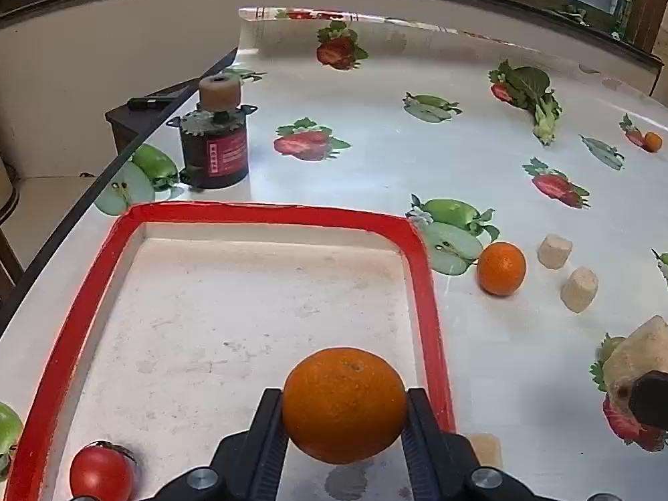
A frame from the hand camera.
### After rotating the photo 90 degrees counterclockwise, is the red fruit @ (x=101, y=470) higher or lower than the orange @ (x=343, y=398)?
Lower.

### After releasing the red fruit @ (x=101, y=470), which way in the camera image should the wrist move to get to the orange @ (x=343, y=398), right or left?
Right.

